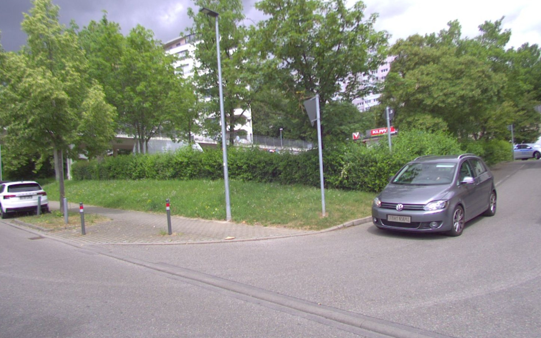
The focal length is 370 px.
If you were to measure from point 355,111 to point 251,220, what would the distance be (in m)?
6.04

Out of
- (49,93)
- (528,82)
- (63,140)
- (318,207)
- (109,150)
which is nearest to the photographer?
(318,207)

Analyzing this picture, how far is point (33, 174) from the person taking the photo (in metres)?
41.7

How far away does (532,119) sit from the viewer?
4405cm

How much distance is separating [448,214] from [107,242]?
7665mm

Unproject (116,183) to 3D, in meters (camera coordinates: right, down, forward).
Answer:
(-9.35, 0.87, 22.36)

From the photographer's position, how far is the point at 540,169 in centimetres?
2015

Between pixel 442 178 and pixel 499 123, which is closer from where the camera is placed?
pixel 442 178

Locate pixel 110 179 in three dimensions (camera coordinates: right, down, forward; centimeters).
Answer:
(-1058, 66, 2430)

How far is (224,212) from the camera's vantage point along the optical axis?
11372 mm

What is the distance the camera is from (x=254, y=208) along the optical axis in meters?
11.3

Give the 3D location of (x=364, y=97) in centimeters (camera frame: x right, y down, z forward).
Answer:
(341, -252, 1359)

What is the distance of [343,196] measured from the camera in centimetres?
1164

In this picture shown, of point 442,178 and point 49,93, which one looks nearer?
point 442,178

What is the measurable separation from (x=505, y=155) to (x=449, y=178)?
74.2 ft

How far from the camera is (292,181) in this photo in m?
14.4

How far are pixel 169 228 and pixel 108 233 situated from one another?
63.8 inches

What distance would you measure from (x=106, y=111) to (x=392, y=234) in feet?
32.6

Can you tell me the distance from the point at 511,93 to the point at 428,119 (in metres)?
7.35

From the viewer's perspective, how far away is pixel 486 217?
9.23m

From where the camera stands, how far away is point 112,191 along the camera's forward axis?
2000 cm

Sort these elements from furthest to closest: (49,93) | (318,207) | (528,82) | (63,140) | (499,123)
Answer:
(499,123) > (528,82) > (63,140) > (49,93) > (318,207)

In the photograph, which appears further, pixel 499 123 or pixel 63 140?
pixel 499 123
